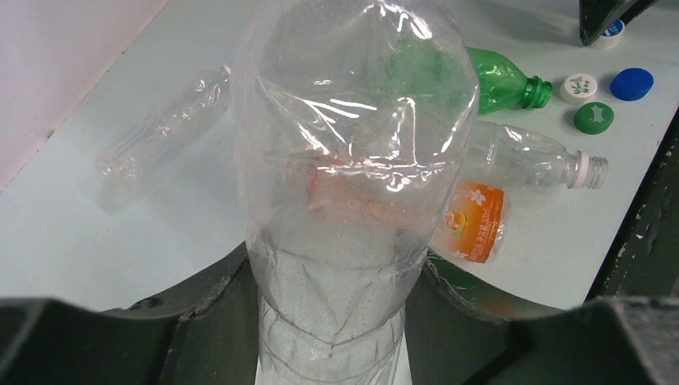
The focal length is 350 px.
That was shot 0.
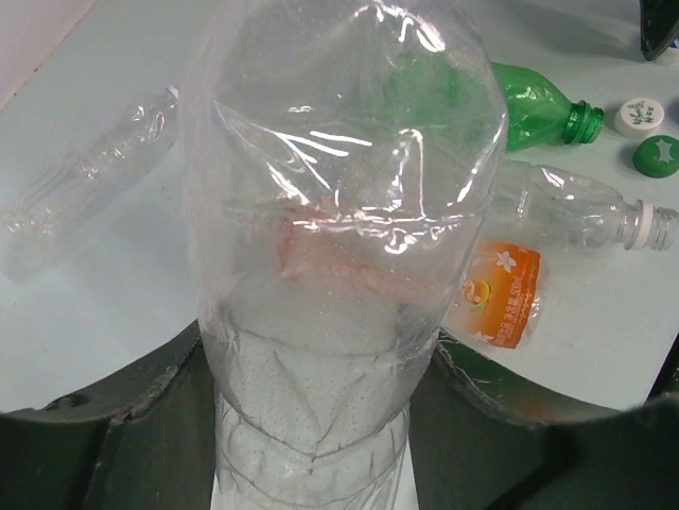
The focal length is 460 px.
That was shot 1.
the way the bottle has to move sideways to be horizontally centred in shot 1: left.
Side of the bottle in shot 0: right.
